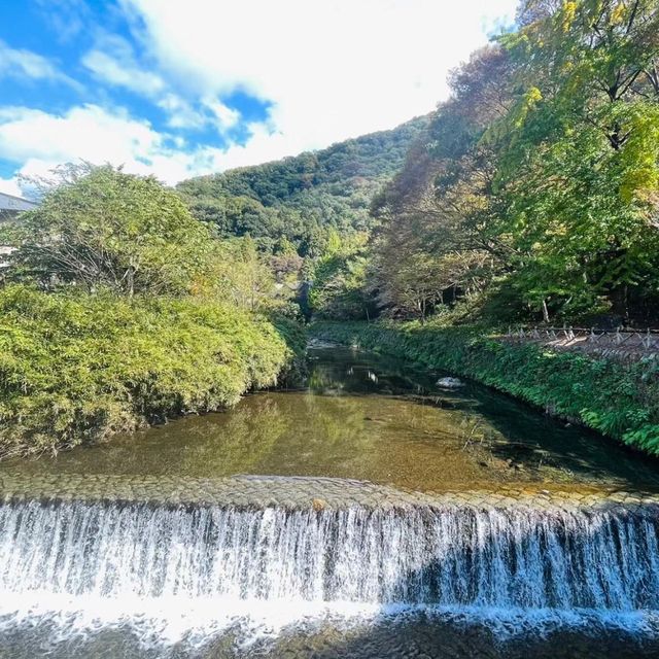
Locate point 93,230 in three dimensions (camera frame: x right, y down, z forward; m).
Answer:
(-8.37, -3.52, 14.55)

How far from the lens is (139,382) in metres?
10.6

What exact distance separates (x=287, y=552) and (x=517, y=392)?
11002mm

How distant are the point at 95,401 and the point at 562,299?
1785cm

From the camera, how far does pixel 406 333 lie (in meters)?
30.0

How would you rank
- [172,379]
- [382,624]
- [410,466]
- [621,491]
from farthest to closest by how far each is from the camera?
1. [172,379]
2. [410,466]
3. [621,491]
4. [382,624]

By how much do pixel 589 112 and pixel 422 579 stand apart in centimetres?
1591

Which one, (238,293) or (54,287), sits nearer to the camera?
(54,287)

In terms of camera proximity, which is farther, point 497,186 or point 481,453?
point 497,186

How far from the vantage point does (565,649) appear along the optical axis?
5391 millimetres

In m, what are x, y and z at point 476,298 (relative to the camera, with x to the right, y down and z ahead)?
(9.35, -2.00, 26.19)

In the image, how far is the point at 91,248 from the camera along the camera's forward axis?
15.2 metres

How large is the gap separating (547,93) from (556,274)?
763 centimetres

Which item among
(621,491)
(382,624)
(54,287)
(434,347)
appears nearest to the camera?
(382,624)

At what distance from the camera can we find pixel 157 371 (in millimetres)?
10609

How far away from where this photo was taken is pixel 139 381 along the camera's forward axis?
10.6 metres

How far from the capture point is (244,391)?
15.7m

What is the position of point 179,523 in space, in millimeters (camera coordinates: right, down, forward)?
(-2514, 3257, 6898)

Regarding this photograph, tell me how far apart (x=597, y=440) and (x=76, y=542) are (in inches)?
454

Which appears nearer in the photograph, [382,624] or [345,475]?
[382,624]

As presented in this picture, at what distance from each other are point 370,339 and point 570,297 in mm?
21818

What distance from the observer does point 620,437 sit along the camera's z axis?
9898 mm

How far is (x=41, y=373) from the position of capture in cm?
925
